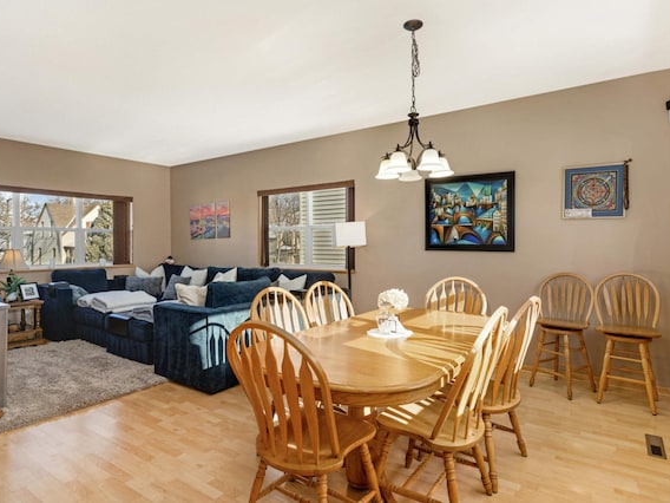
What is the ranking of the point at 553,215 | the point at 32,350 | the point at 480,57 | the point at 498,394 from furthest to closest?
the point at 32,350
the point at 553,215
the point at 480,57
the point at 498,394

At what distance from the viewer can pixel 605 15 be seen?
2.50 m

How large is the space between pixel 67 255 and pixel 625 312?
6.86 meters

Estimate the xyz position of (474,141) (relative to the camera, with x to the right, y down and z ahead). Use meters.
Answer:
(1.40, -1.10, 4.18)

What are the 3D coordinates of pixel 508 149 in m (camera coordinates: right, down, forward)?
(1.66, -0.97, 3.98)

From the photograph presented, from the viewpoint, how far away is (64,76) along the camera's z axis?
3438 millimetres

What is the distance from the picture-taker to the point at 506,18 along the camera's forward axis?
2.51 meters

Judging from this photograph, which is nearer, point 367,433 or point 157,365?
point 367,433

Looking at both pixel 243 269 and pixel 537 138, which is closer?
pixel 537 138

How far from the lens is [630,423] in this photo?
2.82 metres

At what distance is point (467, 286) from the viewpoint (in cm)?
428

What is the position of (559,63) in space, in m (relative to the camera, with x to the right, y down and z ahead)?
(1.69, -1.42, 3.15)

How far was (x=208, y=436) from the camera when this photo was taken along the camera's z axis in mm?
2709

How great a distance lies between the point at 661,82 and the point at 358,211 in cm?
301

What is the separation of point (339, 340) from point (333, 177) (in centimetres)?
330

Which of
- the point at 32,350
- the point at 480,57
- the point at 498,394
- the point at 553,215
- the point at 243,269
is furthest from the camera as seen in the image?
the point at 243,269

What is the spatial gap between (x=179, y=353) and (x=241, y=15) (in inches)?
103

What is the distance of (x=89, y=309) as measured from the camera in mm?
5051

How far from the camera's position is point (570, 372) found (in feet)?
10.7

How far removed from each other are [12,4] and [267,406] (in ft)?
8.72

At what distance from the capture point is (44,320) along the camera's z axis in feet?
17.3

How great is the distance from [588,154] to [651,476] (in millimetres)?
2501

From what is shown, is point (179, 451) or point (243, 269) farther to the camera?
point (243, 269)
